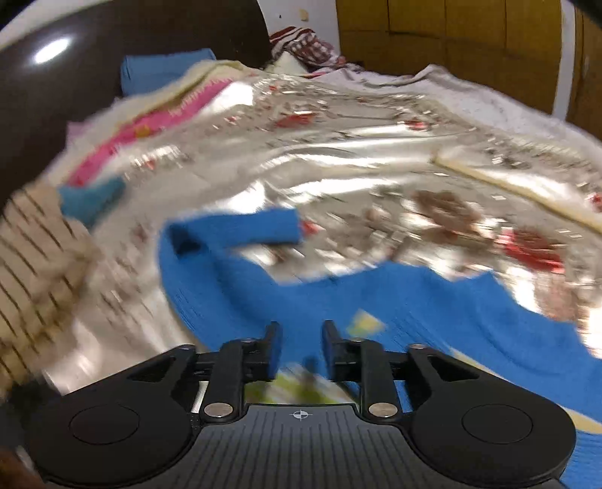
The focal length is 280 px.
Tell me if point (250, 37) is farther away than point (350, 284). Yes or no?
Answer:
Yes
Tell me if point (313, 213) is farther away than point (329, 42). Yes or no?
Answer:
No
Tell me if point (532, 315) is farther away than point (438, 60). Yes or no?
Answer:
No
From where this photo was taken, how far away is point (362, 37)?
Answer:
161.5 cm
